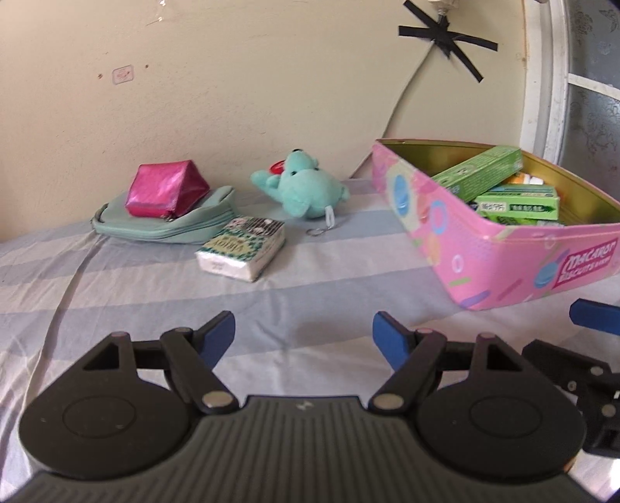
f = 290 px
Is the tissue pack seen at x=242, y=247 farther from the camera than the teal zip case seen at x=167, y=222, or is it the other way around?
The teal zip case is more distant.

